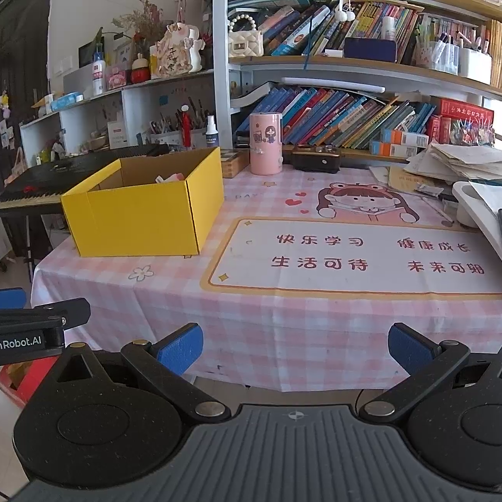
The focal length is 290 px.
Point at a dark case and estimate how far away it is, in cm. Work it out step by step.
Pixel: (316, 158)
Edge pixels: (291, 159), (340, 159)
Size in the image = 340 - 291 = 49 px
Physical size: about 13.2 cm
Distance from the camera = focal length * physical size / size in the image = 290 * 13.2 / 49 = 78.1 cm
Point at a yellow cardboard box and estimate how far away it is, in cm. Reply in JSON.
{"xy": [146, 212], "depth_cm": 37.1}
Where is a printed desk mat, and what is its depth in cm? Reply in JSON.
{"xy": [358, 254], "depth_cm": 42.3}
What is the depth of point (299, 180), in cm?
69.9
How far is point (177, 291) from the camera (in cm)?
34.9
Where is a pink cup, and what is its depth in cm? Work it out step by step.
Pixel: (265, 143)
Edge pixels: (249, 144), (282, 144)
Size in the image = 282 - 249 = 33 px
Physical size: about 8.3 cm
Distance from the camera = focal length * physical size / size in the image = 290 * 8.3 / 33 = 72.9 cm
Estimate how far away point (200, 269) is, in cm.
38.8
